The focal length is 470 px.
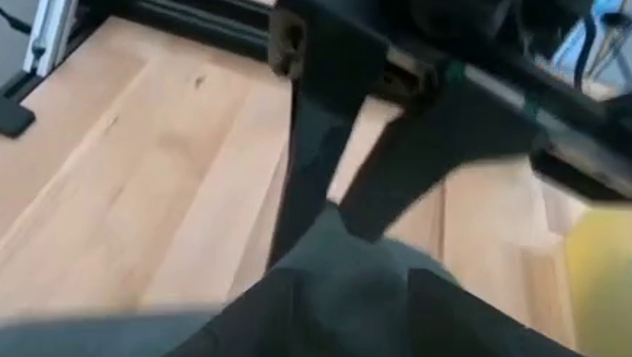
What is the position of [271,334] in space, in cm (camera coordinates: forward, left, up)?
(7.3, 0.7, -2.5)

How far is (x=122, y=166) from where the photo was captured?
33.4cm

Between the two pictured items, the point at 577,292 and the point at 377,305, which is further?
the point at 577,292

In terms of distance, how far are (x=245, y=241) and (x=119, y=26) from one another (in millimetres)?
262

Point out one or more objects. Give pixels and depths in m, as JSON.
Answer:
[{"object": "grey cloth", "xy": [344, 299], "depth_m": 0.116}]

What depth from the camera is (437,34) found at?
0.117m

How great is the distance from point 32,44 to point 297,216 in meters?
0.358

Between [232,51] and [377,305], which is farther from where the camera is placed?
[232,51]

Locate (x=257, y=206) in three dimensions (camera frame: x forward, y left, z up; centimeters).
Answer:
(33.8, 4.2, -2.1)

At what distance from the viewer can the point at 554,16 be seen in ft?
0.391

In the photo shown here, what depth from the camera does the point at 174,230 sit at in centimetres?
30.9

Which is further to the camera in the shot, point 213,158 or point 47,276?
point 213,158

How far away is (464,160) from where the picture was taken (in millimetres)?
123

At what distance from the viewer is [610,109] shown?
12.8cm

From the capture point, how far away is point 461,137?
0.394 ft

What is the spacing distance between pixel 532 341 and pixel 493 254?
12.18 inches

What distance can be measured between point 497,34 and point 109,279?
0.816ft

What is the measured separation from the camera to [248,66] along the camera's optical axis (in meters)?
0.448
